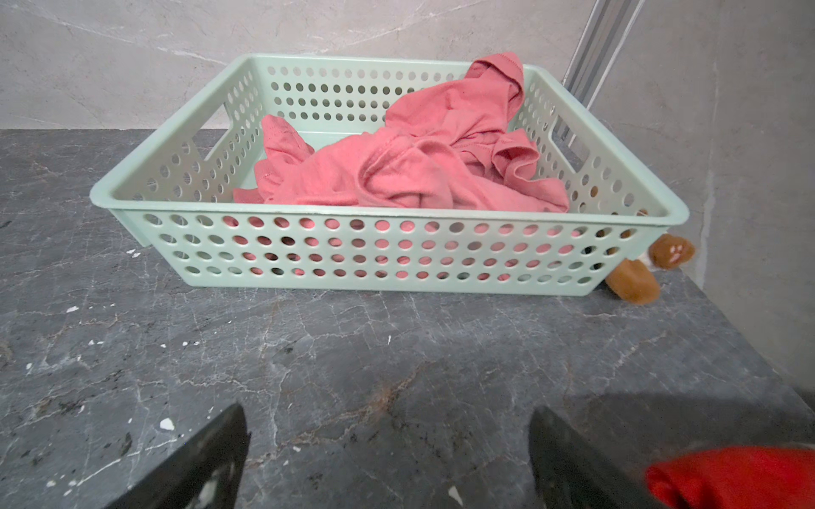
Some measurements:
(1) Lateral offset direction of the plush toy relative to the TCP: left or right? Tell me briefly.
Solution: Right!
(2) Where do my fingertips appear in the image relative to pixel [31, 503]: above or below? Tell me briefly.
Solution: The fingertips appear above pixel [31, 503] in the image.
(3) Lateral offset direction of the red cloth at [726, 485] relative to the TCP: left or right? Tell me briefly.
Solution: Right!
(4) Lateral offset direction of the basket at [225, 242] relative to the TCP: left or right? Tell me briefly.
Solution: Left!
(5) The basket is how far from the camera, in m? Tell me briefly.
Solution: 0.177 meters.
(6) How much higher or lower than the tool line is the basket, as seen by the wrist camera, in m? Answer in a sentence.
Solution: That's 0.014 meters up, gripper frame.
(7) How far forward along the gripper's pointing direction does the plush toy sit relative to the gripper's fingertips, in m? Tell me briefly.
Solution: 0.110 meters along the approach axis.
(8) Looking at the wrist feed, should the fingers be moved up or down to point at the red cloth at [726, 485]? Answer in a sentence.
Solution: The answer is down.
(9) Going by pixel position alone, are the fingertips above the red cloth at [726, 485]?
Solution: Yes.
